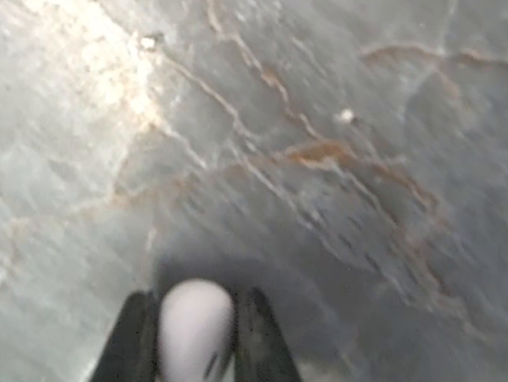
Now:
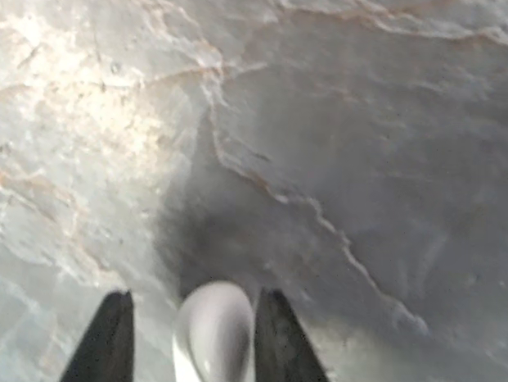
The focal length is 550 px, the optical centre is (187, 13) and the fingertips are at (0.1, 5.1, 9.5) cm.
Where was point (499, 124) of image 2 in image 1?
out of view
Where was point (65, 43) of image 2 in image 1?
[496, 10]
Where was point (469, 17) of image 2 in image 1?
out of view
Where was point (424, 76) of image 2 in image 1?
out of view
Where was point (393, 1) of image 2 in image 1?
out of view
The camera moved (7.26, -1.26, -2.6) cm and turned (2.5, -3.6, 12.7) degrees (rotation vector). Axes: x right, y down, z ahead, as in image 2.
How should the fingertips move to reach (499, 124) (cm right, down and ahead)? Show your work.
In image 1: out of view, so can't triangulate
Depth: about 9.0 cm
Right of the camera = (x - centre x) * depth / focal length = (499 - 187) * 9.0 / 550 = 5.1 cm
Down from the camera = (y - centre y) * depth / focal length = (124 - 13) * 9.0 / 550 = 1.8 cm
From the fingertips = (right, down, depth) - fingertips = (5.1, 1.8, 9.0) - (0.1, 5.1, 9.5) = (5.0, -3.3, -0.5) cm
If I closed now, would that point be between the fingertips? no
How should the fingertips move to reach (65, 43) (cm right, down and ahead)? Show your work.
In image 1: (496, 10)
Lens distortion: small
Without the rotation = (496, 10) rotated by (-2.5, 3.6, -12.7) degrees = (536, -40)
Disparity in x = 536 - 65 = 471 px
Pixels from centre = 536 - 187 = 349 px
Depth = (focal length * move right - pixels from centre * move ahead) / disparity = (550 * 7.26 - 349 * (-2.6)) / 471 = (3993 - (-907.4)) / 471 = 4900.4 / 471 = 10.4 cm
Right of the camera = (x - centre x) * depth / focal length = (65 - 187) * 10.4 / 550 = -2.3 cm
Down from the camera = (y - centre y) * depth / focal length = (43 - 13) * 10.4 / 550 = 0.6 cm
From the fingertips = (right, down, depth) - fingertips = (-2.3, 0.6, 10.4) - (0.1, 5.1, 9.5) = (-2.4, -4.5, 0.9) cm
If I closed now, would that point be between the fingertips? no
